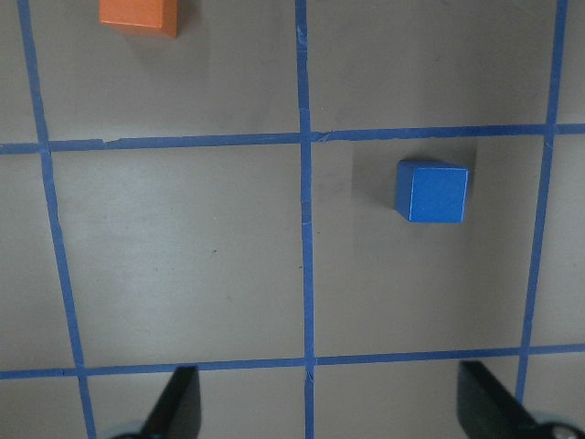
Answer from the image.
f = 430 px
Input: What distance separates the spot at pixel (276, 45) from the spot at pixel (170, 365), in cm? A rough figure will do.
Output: Somewhere around 34cm.
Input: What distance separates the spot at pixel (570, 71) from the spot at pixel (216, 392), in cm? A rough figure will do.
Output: Somewhere around 48cm.
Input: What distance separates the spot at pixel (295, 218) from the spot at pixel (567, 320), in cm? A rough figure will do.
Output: Somewhere around 32cm.
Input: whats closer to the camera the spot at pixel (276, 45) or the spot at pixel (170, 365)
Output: The closer one is the spot at pixel (276, 45).
